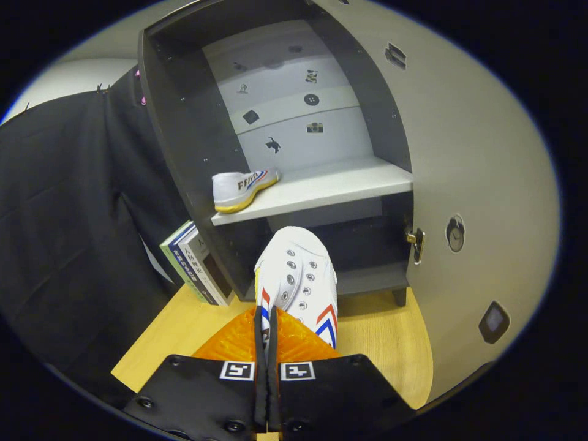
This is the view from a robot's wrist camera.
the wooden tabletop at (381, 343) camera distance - 28.1cm.
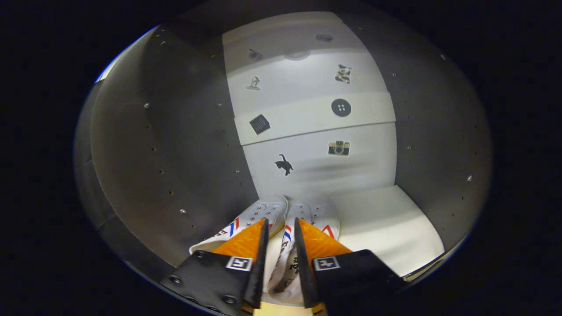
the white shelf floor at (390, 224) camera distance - 16.3cm.
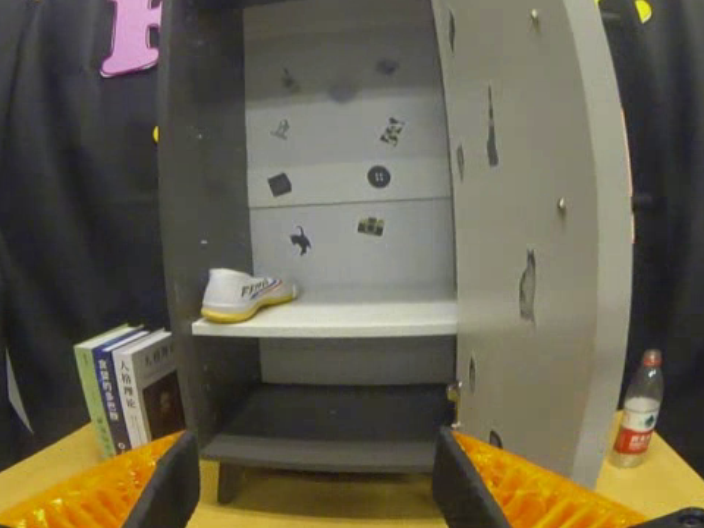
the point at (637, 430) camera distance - 30.5cm.
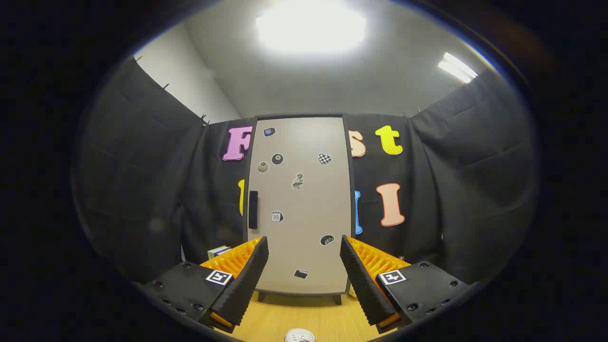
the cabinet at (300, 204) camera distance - 49.7cm.
